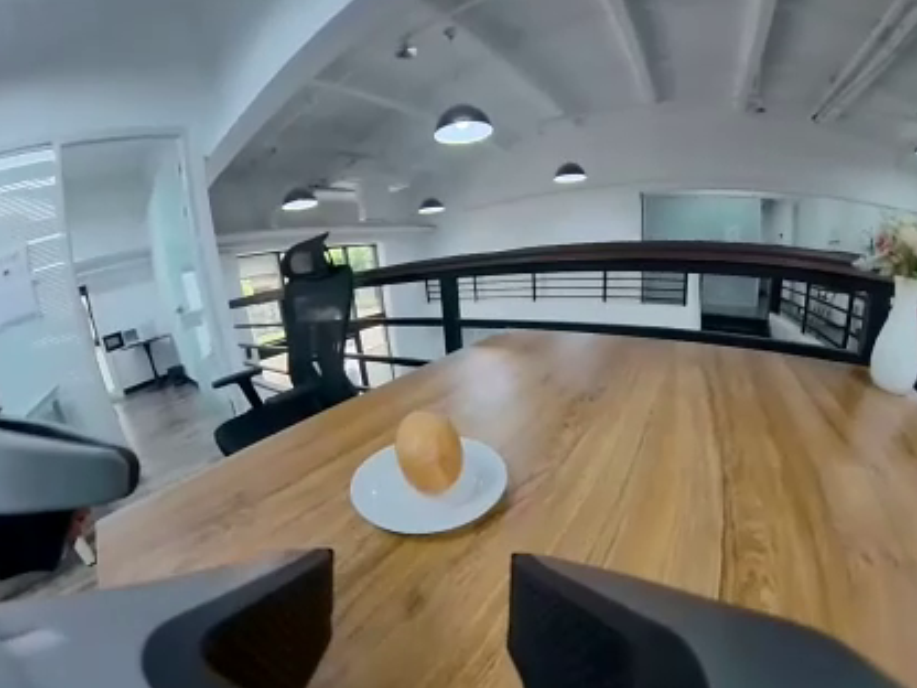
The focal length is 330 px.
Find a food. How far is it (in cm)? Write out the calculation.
Position in the image: (428, 450)
Edge pixels: (428, 411), (428, 492)
Size in pixels = 492 - 411 = 81 px
Real size: about 7.3 cm
Depth = focal length * real size / size in pixels = 330 * 7.3 / 81 = 29.7 cm
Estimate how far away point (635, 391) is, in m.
0.46
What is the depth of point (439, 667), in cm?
16.1
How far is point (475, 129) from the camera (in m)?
2.44
